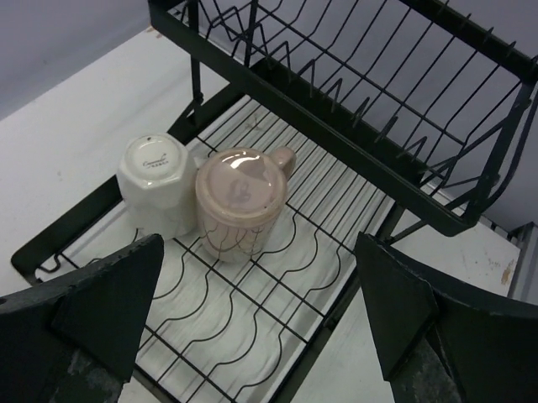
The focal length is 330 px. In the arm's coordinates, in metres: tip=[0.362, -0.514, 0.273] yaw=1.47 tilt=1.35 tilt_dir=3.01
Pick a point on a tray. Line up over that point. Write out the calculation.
Tray: at (230, 327)
Where the gripper would land: (228, 333)
Offset right in the image ≈ 0.002 m
Offset up in the image ≈ 0.005 m
Image right, in the arm's axes = (cos(yaw), sin(yaw)) = (cos(1.47), sin(1.47)) = (0.101, 0.995)
Image up, in the arm's axes = (-sin(yaw), cos(yaw)) = (-0.995, 0.101)
Move = offset right * image right + offset up * image up = 0.002 * (0.101, 0.995) + 0.005 * (-0.995, 0.101) = (-0.005, 0.002) m
New position = tip + move = (0.362, -0.514) + (-0.005, 0.002) = (0.357, -0.512) m
Distance to move = sqrt((-0.005)^2 + 0.002^2) = 0.005 m
Lined up already (within 0.02 m)? 0.005 < 0.02, so yes
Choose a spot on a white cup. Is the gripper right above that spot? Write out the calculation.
White cup: at (155, 176)
Where the gripper would land: (228, 333)
Offset right in the image ≈ -0.078 m
Offset up in the image ≈ 0.112 m
Image right, in the arm's axes = (cos(yaw), sin(yaw)) = (cos(1.47), sin(1.47)) = (0.101, 0.995)
Image up, in the arm's axes = (-sin(yaw), cos(yaw)) = (-0.995, 0.101)
Move = offset right * image right + offset up * image up = -0.078 * (0.101, 0.995) + 0.112 * (-0.995, 0.101) = (-0.119, -0.066) m
New position = tip + move = (0.362, -0.514) + (-0.119, -0.066) = (0.243, -0.580) m
Distance to move = sqrt((-0.119)^2 + (-0.066)^2) = 0.136 m
Lined up (within 0.02 m)? 0.136 >= 0.02, so no
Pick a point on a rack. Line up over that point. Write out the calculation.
Rack: at (412, 92)
Where the gripper would land: (228, 333)
Offset right in the image ≈ 0.219 m
Offset up in the image ≈ 0.291 m
Image right, in the arm's axes = (cos(yaw), sin(yaw)) = (cos(1.47), sin(1.47)) = (0.101, 0.995)
Image up, in the arm's axes = (-sin(yaw), cos(yaw)) = (-0.995, 0.101)
Move = offset right * image right + offset up * image up = 0.219 * (0.101, 0.995) + 0.291 * (-0.995, 0.101) = (-0.267, 0.247) m
New position = tip + move = (0.362, -0.514) + (-0.267, 0.247) = (0.095, -0.267) m
Distance to move = sqrt((-0.267)^2 + 0.247^2) = 0.364 m
Lined up already (within 0.02 m)? 0.364 >= 0.02, so no
